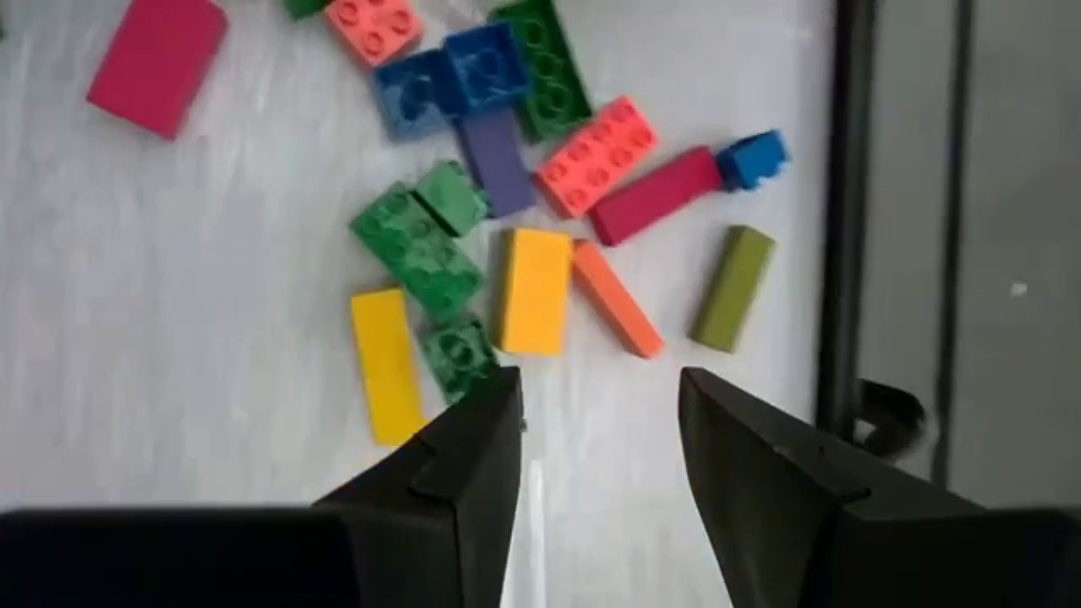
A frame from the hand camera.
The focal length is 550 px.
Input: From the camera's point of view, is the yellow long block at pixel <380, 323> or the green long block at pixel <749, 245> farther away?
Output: green long block
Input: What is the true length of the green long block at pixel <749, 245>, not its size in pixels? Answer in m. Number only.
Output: 0.072
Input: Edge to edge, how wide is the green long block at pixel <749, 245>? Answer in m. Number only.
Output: 0.025
